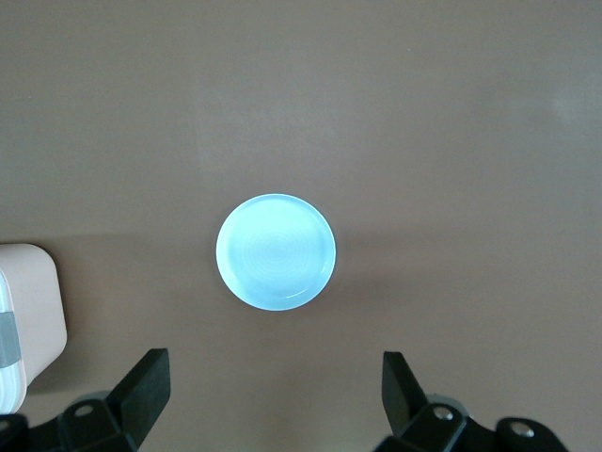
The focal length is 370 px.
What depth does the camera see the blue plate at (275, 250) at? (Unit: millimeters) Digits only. 580
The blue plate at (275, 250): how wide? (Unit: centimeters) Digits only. 18.4
